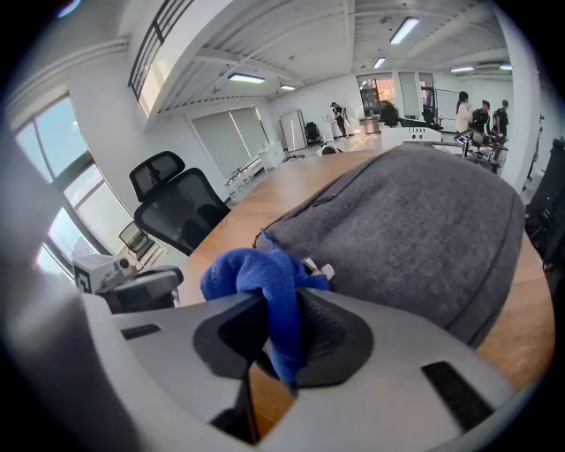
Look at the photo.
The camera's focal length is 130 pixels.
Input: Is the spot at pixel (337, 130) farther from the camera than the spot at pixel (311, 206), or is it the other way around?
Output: Of the pair the spot at pixel (337, 130) and the spot at pixel (311, 206), the one farther out is the spot at pixel (337, 130).
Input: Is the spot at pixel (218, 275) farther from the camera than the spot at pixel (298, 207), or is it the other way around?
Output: Of the pair the spot at pixel (218, 275) and the spot at pixel (298, 207), the one farther out is the spot at pixel (298, 207).
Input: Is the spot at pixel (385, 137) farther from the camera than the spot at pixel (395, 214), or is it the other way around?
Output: Of the pair the spot at pixel (385, 137) and the spot at pixel (395, 214), the one farther out is the spot at pixel (385, 137).
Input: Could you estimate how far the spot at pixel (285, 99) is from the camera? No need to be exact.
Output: Seen from the camera, the spot at pixel (285, 99) lies at a depth of 443 centimetres.
